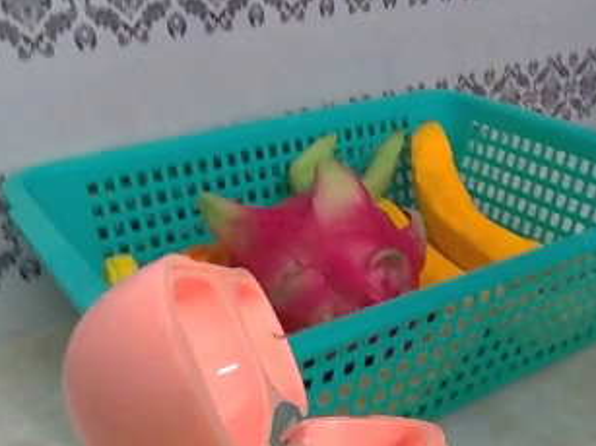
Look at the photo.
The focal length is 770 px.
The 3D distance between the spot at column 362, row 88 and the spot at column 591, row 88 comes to 30 cm.
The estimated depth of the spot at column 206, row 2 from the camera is 51 cm.
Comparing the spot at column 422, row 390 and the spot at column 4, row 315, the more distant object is the spot at column 4, row 315.
